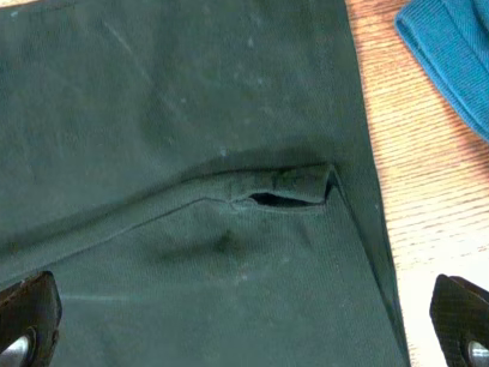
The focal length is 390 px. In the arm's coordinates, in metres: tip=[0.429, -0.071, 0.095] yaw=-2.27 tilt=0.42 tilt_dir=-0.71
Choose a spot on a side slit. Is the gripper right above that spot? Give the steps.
Side slit: pixel (287, 190)
Going straight down, the gripper lands at: (253, 215)
Gap right in the picture: about 0.016 m
Gap up in the picture: about 0.014 m
Picture right, in the arm's axes = (cos(yaw), sin(yaw)) = (cos(-2.27), sin(-2.27)) = (-0.644, -0.765)
Picture up, in the arm's axes = (-sin(yaw), cos(yaw)) = (0.765, -0.644)
Move = gap right * picture right + gap up * picture up = 0.016 * (-0.644, -0.765) + 0.014 * (0.765, -0.644) = (0.000, -0.021) m
Goal = tip + move = (0.429, -0.071) + (0.000, -0.021) = (0.429, -0.092) m
Distance to move = sqrt(0.000^2 + (-0.021)^2) = 0.021 m
Lined up (within 0.02 m)? 0.021 >= 0.02, so no
